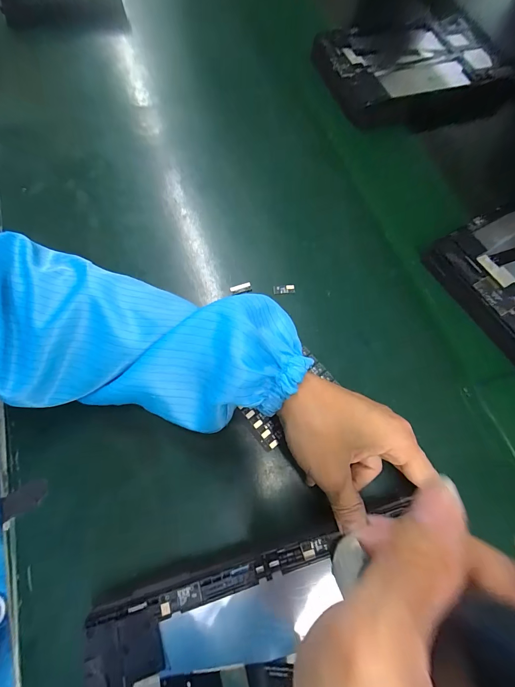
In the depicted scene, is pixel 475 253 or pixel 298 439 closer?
pixel 298 439

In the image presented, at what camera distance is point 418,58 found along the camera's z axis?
1.308ft

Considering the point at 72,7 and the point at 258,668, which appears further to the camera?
the point at 72,7

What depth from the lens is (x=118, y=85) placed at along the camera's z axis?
1.350 ft

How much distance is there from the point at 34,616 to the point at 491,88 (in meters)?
0.73

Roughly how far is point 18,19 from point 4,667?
2.293 feet

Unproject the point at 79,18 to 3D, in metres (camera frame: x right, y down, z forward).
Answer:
(-0.237, -0.432, 0.408)

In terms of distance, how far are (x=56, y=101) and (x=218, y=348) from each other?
54.6 cm

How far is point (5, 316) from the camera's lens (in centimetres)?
20.1

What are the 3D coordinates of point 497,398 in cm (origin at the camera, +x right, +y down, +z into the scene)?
(20.6, 4.7, 26.3)

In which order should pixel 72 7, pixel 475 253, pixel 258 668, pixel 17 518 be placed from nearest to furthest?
pixel 258 668, pixel 17 518, pixel 475 253, pixel 72 7

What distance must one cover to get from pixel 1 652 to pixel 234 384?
0.27 metres

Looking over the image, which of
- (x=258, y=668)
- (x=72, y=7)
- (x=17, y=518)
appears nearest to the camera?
(x=258, y=668)

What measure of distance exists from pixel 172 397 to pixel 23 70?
575 millimetres

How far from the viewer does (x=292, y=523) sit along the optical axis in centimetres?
23.1

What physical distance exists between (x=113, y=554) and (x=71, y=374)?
0.13 m

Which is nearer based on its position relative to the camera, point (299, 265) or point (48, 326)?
point (48, 326)

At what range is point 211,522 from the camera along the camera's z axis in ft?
0.76

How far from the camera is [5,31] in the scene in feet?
1.36

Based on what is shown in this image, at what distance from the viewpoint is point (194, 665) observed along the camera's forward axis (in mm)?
185

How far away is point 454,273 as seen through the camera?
0.956 feet

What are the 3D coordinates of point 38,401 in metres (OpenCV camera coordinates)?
(-0.153, 0.040, 0.215)

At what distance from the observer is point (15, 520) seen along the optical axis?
22.2cm
